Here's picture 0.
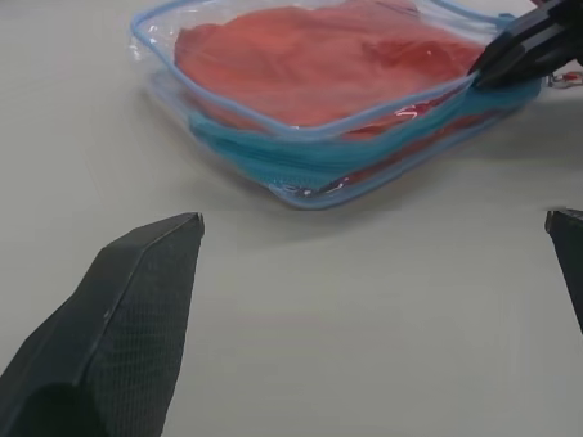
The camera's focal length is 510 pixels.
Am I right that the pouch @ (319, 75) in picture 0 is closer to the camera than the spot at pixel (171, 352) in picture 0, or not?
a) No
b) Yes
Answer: a
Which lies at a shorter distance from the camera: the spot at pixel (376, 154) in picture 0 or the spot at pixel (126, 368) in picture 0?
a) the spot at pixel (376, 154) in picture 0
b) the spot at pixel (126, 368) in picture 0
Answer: b
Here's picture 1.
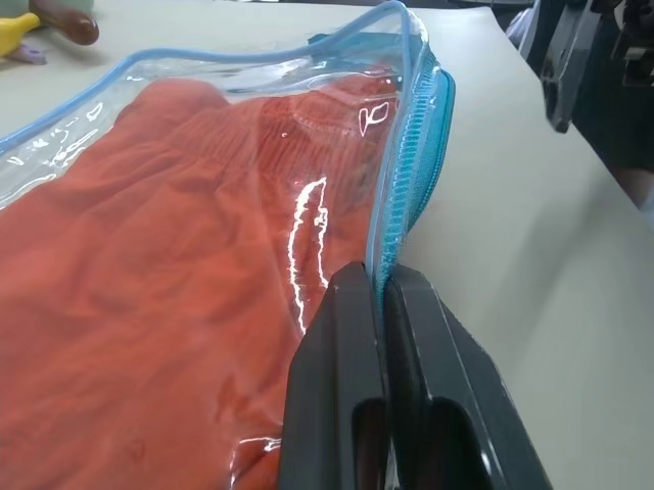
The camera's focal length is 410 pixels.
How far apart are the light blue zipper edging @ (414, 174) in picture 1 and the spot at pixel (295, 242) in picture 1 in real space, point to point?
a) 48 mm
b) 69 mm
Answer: a
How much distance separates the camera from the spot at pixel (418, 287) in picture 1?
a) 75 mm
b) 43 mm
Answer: a
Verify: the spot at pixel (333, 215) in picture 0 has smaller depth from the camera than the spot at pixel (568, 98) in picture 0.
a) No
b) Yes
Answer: b
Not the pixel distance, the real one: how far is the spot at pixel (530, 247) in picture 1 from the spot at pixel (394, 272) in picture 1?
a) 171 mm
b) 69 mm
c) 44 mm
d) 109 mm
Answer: a
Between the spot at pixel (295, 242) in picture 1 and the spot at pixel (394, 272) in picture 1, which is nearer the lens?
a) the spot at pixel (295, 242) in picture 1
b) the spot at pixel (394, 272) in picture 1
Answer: b
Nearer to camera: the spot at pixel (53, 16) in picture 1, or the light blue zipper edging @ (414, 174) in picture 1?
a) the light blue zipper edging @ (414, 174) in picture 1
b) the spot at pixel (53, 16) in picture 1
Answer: a
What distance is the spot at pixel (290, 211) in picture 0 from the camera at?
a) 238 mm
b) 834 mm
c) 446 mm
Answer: a
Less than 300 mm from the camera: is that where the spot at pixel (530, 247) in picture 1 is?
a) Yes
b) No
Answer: a
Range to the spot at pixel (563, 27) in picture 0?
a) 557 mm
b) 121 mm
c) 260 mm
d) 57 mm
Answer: c
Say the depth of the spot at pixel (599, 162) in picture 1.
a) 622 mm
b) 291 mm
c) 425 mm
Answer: b
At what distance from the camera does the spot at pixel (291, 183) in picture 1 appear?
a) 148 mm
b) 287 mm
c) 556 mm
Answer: a
